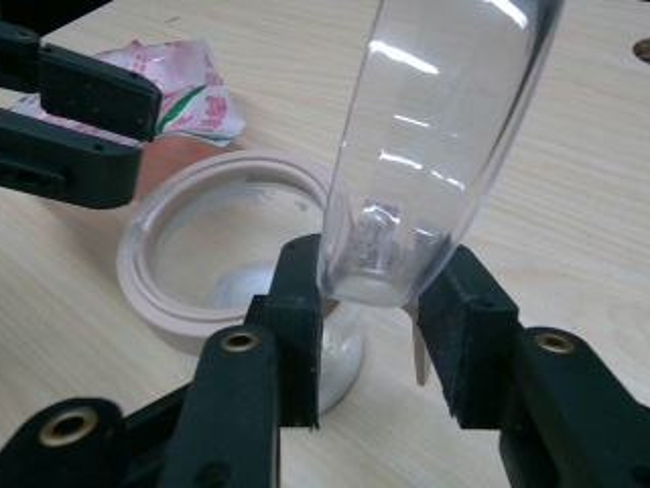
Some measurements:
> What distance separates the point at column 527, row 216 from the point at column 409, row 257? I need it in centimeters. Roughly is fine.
21 cm
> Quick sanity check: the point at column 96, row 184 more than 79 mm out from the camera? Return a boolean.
True
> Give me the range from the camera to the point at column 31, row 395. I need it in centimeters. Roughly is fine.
22 cm
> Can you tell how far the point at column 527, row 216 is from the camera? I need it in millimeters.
254 mm
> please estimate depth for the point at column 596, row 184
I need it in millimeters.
264 mm
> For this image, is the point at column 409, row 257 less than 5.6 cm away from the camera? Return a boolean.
False
